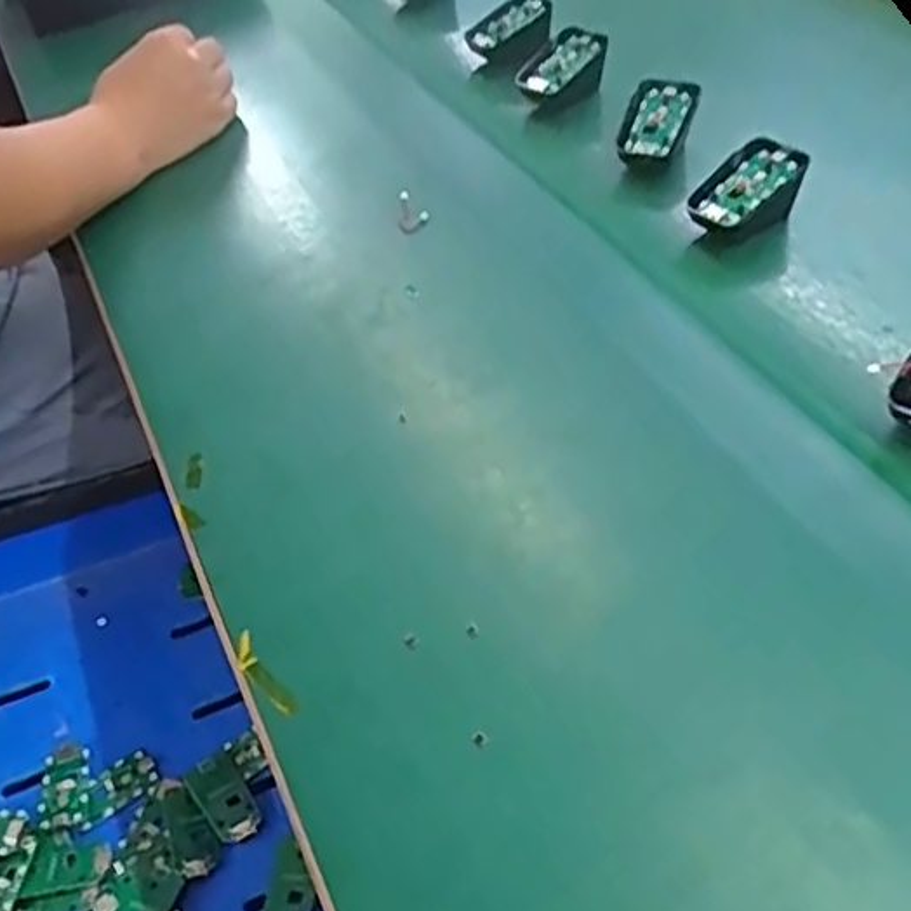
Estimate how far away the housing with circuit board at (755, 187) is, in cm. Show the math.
Opposite edges: (710, 233), (795, 149)
Physical size ≈ 7.4 cm
Apparent size = √((795 - 710)² + (233 - 149)²) = 120 px
Focal length ≈ 970 px
Distance = focal length · physical size / apparent size = 970 · 7.4 / 120 = 59.8 cm
